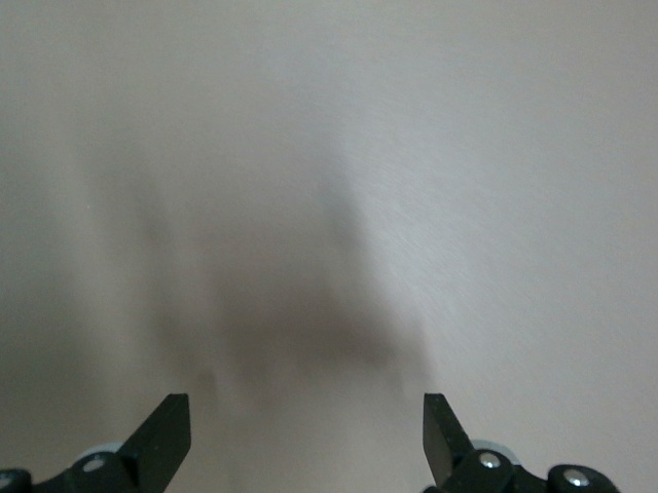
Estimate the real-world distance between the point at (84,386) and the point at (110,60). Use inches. 6.6
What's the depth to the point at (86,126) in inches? 7.8
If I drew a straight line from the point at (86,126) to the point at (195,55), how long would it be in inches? 2.6
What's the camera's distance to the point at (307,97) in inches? 7.7
